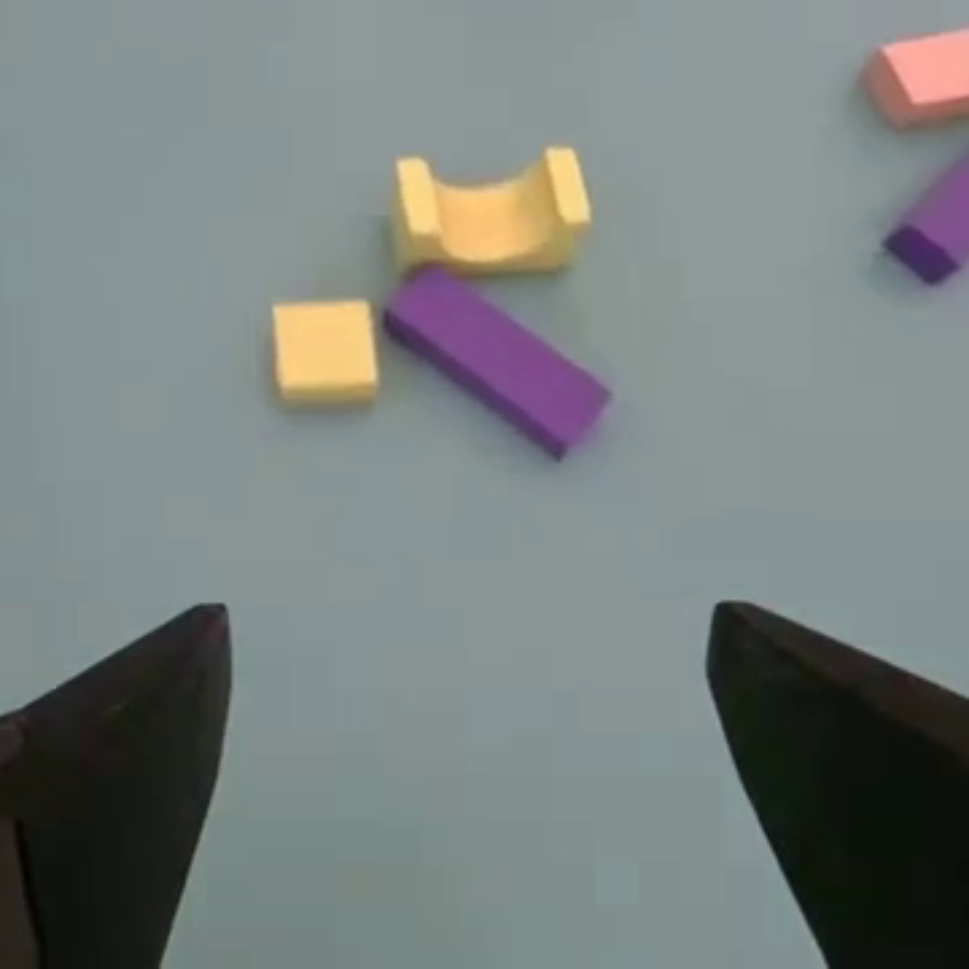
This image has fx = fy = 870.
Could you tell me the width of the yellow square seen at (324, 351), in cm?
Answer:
3.2 cm
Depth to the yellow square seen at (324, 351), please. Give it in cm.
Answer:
27.3 cm, roughly.
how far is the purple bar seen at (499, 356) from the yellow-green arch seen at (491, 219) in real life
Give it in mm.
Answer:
The distance is about 52 mm.
